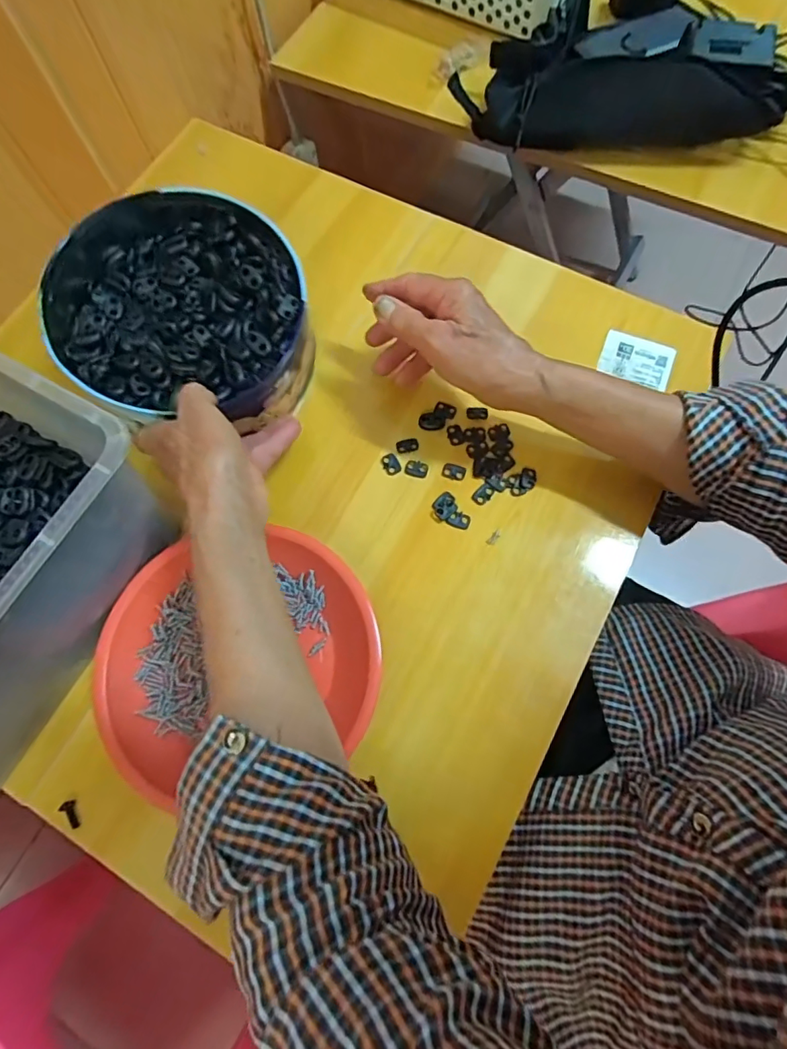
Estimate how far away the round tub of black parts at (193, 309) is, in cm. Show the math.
Edge pixels: (39, 312), (309, 314)
Actual size ≈ 21.4 cm
Apparent size = √((309 - 39)² + (314 - 312)²) = 270 px
Focal length ≈ 510 px
Depth = focal length · actual size / apparent size = 510 · 21.4 / 270 = 40.4 cm
